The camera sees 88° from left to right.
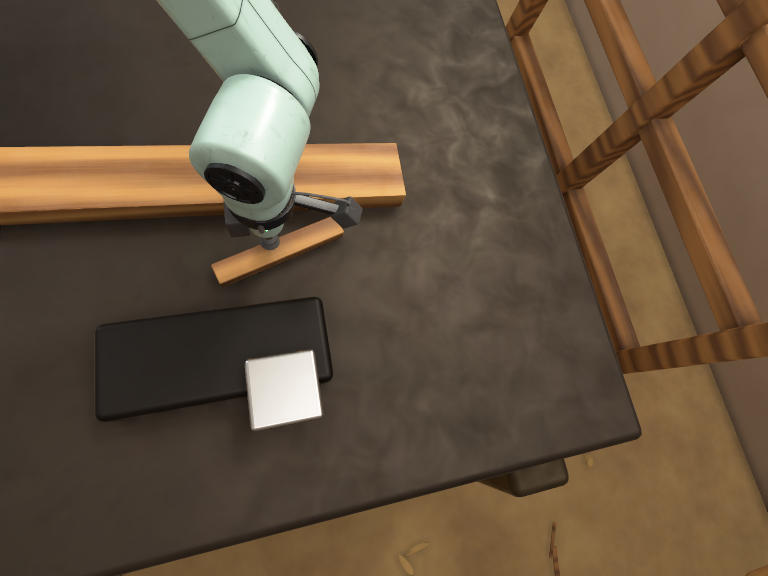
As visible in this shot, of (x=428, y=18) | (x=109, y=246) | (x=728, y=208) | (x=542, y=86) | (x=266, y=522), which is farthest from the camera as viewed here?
(x=728, y=208)

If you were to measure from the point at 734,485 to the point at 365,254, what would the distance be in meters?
1.663

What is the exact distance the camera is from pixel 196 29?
0.295 m

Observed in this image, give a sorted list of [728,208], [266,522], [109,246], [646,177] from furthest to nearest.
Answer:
[646,177] → [728,208] → [109,246] → [266,522]

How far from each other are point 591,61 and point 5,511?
2385 mm

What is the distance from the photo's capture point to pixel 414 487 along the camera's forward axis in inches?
19.79

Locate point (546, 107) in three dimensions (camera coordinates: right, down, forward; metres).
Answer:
(0.504, -0.560, 1.243)

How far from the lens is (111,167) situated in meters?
0.513

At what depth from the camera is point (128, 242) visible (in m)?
0.523

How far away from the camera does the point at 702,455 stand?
1.407m

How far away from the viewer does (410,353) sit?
0.552 metres

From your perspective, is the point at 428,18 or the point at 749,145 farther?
the point at 749,145

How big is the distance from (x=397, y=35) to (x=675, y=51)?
1388 mm

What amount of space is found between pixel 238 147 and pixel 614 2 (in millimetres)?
1128

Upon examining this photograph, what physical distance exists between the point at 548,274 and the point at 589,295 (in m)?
0.074

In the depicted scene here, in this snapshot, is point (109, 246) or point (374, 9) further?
point (374, 9)

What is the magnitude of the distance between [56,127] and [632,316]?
1.730 m

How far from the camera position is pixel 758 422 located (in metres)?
1.383

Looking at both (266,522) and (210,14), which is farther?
(266,522)

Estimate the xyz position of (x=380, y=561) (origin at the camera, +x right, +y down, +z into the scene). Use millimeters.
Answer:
(-10, 766, 1122)

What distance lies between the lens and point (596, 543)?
1249mm

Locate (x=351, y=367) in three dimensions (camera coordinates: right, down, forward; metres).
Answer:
(-0.043, 0.105, 0.531)

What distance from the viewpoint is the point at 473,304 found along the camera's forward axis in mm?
592
